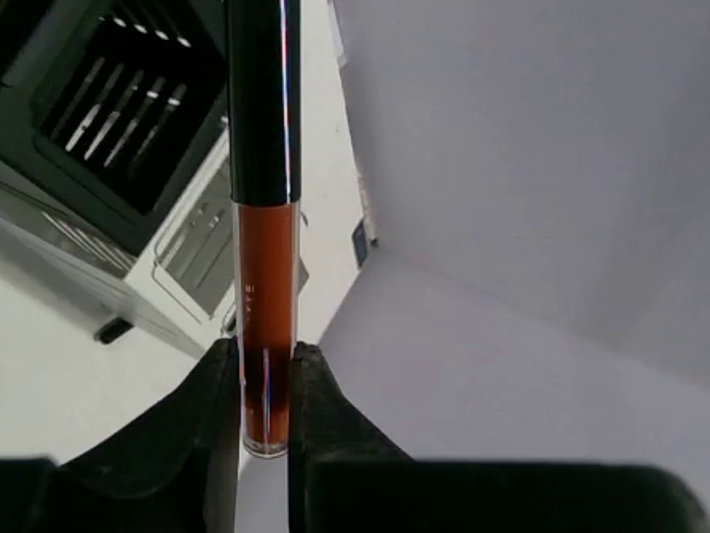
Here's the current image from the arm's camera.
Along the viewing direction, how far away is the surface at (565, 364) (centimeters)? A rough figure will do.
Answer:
Estimated at 93 centimeters.
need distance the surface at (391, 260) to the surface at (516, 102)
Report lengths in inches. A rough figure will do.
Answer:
18 inches or so.
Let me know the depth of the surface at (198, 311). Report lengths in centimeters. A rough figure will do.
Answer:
It's about 33 centimeters away.
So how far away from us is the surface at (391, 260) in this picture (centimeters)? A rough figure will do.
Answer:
That's 103 centimeters.
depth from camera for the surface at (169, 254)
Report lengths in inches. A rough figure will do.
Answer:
Somewhere near 11 inches.
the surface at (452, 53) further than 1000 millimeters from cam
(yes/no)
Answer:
No.
